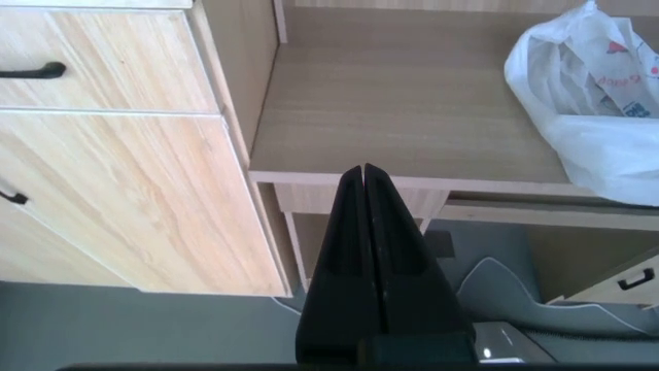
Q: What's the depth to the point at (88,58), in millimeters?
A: 305 mm.
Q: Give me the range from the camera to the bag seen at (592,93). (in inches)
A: 20.0 in.
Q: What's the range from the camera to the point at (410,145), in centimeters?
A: 46.0 cm.
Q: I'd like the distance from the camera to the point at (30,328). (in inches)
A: 35.9 in.
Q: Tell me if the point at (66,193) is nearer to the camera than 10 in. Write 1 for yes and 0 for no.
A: 0
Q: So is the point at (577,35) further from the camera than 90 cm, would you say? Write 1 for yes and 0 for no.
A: 0
